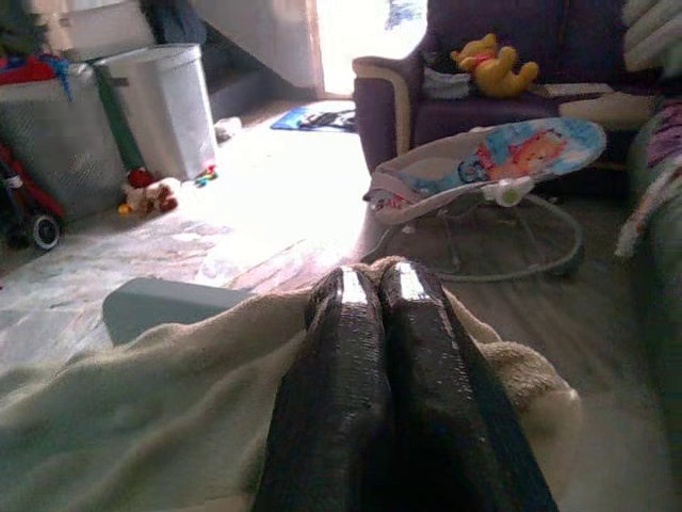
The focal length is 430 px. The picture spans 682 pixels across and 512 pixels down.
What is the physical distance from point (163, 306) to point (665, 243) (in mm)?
893

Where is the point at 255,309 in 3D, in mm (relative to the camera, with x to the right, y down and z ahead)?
(-22, 14, 109)

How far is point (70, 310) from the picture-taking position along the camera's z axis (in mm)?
1280

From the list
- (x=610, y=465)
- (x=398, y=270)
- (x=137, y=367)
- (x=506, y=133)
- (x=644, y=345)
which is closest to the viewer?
(x=398, y=270)

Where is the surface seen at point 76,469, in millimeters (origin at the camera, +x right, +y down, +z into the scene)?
(-66, 53, 107)

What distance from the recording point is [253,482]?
0.09m

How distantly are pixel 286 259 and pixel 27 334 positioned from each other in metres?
0.76

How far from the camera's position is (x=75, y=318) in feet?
4.10

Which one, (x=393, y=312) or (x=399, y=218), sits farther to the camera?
(x=399, y=218)

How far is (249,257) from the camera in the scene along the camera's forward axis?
139.9 centimetres

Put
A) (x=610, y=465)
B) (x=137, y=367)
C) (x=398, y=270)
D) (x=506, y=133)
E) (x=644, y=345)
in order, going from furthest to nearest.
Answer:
(x=506, y=133), (x=644, y=345), (x=610, y=465), (x=137, y=367), (x=398, y=270)

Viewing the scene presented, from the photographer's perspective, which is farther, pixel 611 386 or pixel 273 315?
pixel 611 386

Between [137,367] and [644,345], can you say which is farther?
[644,345]

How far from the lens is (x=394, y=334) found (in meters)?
0.07

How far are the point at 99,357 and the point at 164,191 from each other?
1.72 meters

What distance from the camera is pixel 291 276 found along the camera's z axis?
130.1 centimetres

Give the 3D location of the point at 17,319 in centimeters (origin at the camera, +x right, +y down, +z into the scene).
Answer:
(-96.2, 18.6, 127.2)

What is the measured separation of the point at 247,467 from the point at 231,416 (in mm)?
13

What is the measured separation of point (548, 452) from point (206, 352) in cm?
8.0

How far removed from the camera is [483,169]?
1295mm

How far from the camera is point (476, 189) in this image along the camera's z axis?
3.574 feet

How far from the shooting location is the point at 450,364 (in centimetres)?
6.1

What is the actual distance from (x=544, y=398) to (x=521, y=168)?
1236 millimetres
